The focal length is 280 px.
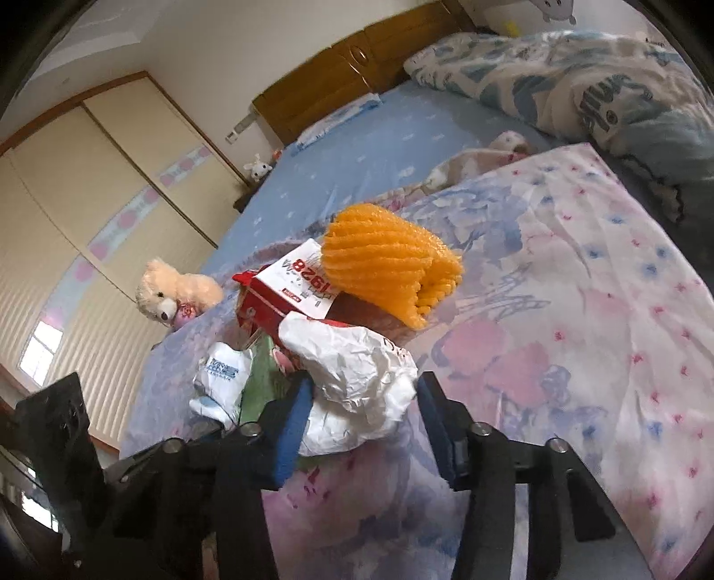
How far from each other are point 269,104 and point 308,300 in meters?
2.268

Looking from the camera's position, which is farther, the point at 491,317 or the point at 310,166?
the point at 310,166

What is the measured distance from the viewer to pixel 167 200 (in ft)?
4.779

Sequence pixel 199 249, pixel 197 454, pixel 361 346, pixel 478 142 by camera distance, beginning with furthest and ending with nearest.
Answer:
pixel 199 249 > pixel 478 142 > pixel 361 346 > pixel 197 454

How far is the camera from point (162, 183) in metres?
1.417

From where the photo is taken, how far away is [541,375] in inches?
4.12

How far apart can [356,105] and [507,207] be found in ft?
5.870

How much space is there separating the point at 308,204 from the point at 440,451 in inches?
28.95

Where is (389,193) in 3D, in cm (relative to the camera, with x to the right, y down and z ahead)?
(4.6, -18.8, 43.4)

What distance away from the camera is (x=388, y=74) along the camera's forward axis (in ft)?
4.706

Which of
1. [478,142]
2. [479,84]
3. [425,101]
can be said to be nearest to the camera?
[478,142]

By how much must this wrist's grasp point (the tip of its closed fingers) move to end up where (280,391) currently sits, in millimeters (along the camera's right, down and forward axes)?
(-43, 8, 5)

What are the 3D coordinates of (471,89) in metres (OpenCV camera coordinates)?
(0.324, -0.641, 0.576)

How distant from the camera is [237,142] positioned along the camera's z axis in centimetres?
190.4

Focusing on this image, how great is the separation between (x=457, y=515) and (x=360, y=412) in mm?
66

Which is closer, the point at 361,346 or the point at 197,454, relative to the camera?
the point at 197,454

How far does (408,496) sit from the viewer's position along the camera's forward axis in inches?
4.11

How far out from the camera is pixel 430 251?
0.138 meters

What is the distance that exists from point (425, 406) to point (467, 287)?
0.089 meters

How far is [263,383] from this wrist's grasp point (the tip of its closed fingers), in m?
0.057

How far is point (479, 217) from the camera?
0.624ft

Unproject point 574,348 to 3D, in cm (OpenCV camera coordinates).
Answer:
(10.0, 2.0, 10.0)

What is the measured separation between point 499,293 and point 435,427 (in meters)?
0.093

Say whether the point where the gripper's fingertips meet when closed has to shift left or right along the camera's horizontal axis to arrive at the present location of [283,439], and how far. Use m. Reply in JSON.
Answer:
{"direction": "left", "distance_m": 0.026}

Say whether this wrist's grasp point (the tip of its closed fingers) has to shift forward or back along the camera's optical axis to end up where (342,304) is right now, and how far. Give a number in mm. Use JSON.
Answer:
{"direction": "forward", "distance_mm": 64}

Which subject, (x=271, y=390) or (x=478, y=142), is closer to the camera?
(x=271, y=390)

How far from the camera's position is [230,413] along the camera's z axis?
0.439ft
